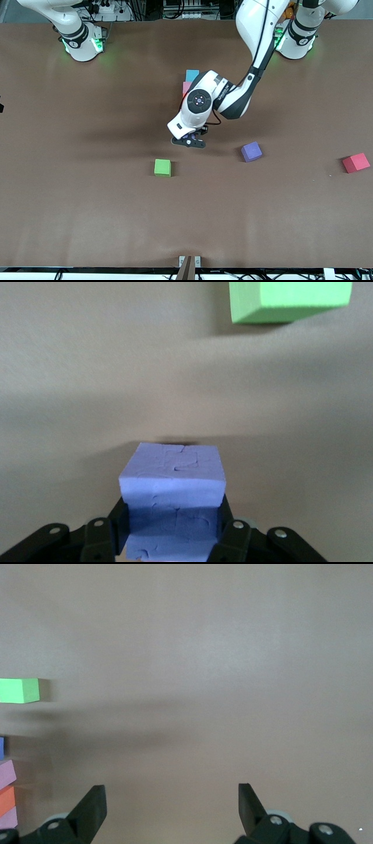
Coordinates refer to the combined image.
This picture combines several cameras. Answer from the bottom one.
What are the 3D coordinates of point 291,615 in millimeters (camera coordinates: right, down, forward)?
(263, -228, 568)

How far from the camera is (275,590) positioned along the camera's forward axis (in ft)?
1.839

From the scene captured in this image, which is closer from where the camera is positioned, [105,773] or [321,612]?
[321,612]

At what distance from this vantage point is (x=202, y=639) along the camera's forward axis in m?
0.580

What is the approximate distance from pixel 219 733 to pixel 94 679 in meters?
0.365

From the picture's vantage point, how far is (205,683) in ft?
1.955

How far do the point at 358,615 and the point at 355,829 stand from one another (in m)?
0.595

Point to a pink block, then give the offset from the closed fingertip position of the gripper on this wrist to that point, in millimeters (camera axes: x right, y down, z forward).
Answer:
(6, 774), offset (-476, 128, 436)

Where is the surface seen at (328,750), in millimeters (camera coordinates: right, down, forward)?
(387, 125, 615)

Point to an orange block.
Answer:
(6, 800)

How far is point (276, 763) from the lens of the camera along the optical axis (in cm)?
62.3

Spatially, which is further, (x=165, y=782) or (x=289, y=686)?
(x=165, y=782)

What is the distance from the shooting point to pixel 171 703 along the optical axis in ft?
1.983

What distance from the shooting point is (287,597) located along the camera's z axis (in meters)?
0.562

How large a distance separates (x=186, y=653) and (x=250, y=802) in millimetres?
500

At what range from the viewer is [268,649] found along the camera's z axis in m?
0.581

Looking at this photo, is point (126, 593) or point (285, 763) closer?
point (126, 593)

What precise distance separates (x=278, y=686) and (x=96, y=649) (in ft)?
1.599

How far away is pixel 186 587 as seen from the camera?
563 mm
